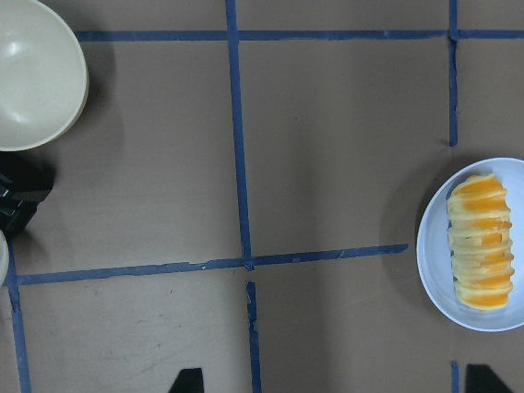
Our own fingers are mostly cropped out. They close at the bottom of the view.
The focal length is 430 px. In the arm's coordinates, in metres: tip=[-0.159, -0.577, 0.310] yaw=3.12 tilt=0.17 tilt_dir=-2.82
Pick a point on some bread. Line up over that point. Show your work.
Bread: pixel (481, 242)
Where the gripper would land: (265, 260)
Error right in the image ≈ 0.229 m
Error up in the image ≈ 0.016 m
Image right, in the arm's axes = (cos(yaw), sin(yaw)) = (cos(3.12), sin(3.12)) = (-1.000, 0.022)
Image up, in the arm's axes = (-sin(yaw), cos(yaw)) = (-0.022, -1.000)
Move = error right × image right + error up × image up = 0.229 × (-1.000, 0.022) + 0.016 × (-0.022, -1.000) = (-0.229, -0.011) m
Goal = tip + move = (-0.159, -0.577) + (-0.229, -0.011) = (-0.388, -0.588) m
Length of the move = √((-0.229)² + (-0.011)²) = 0.229 m
Lined up before the move (within 0.02 m)? 0.229 ≥ 0.02, so no
